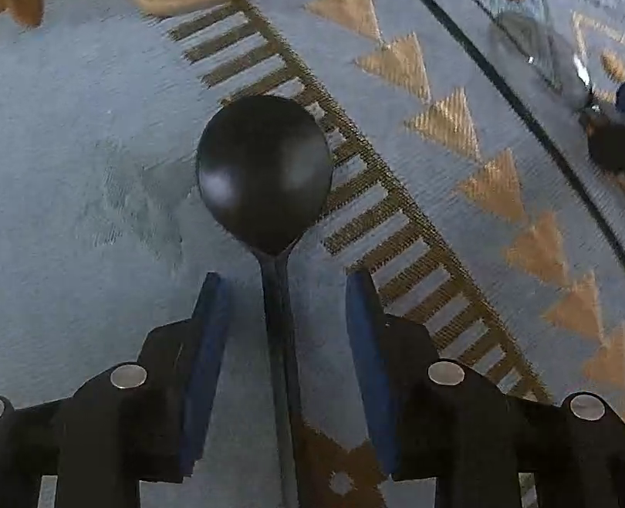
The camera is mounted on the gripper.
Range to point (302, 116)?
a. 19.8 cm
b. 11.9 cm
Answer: b.
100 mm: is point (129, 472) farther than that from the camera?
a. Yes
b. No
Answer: b.
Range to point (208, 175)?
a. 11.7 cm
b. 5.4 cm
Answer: a.
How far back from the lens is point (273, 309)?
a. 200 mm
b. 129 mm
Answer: b.
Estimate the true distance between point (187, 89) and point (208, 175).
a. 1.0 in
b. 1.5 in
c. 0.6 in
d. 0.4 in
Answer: b.
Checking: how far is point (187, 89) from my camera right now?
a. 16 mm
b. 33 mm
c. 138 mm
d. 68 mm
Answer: c.
